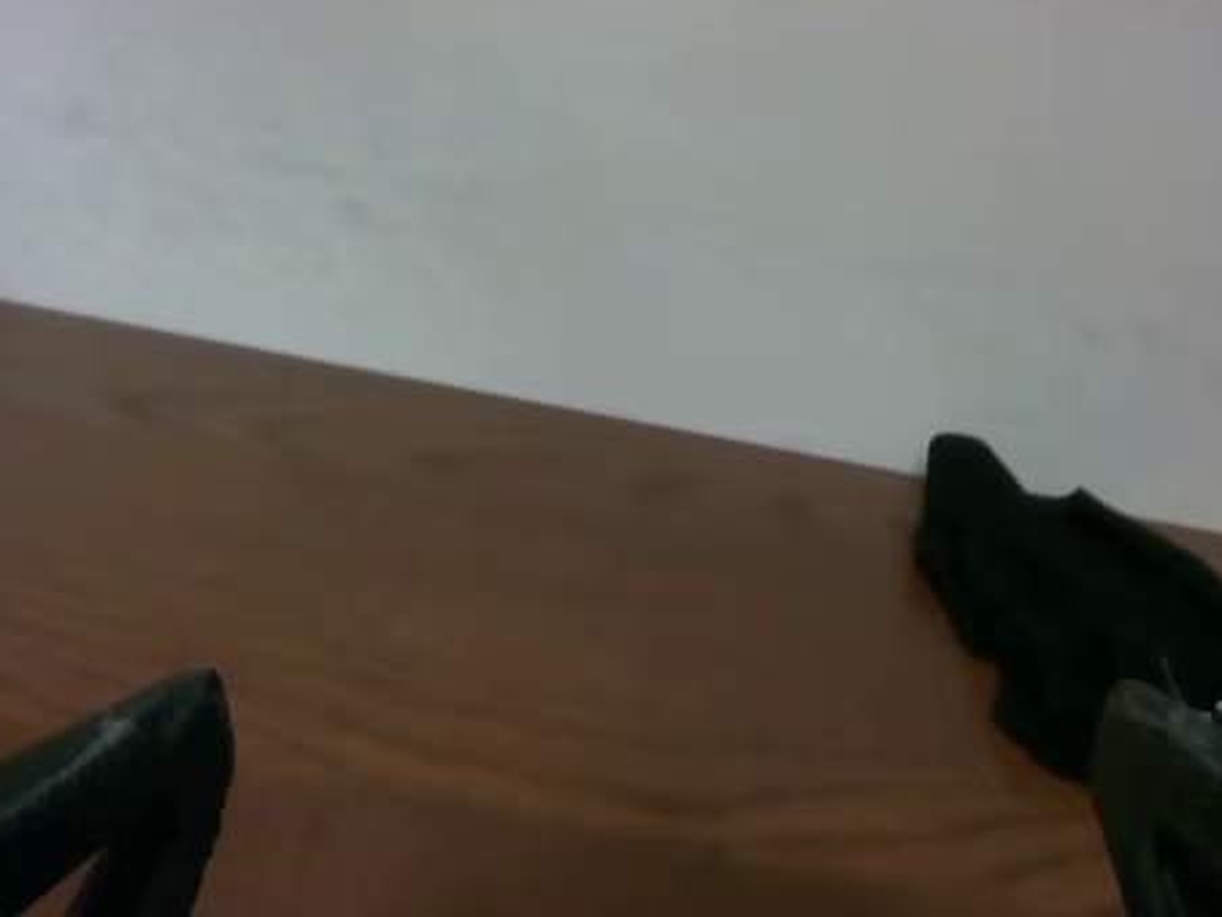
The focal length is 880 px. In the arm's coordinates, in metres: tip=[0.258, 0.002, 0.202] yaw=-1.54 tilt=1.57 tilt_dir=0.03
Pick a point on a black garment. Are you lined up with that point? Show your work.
Black garment: pixel (1082, 604)
Where the gripper would land, going straight down: below the picture
Offset right in the picture ~ 0.244 m
Offset up in the picture ~ 0.313 m
Picture right, in the arm's axes = (cos(yaw), sin(yaw)) = (cos(-1.54), sin(-1.54)) = (0.031, -1.000)
Picture up, in the arm's axes = (-sin(yaw), cos(yaw)) = (1.000, 0.031)
Move = offset right * picture right + offset up * picture up = 0.244 * (0.031, -1.000) + 0.313 * (1.000, 0.031) = (0.321, -0.234) m
Goal = tip + move = (0.258, 0.002) + (0.321, -0.234) = (0.579, -0.232) m
Distance to move = sqrt(0.321**2 + (-0.234)**2) = 0.397 m
Lined up (within 0.02 m)? 0.397 >= 0.02, so no
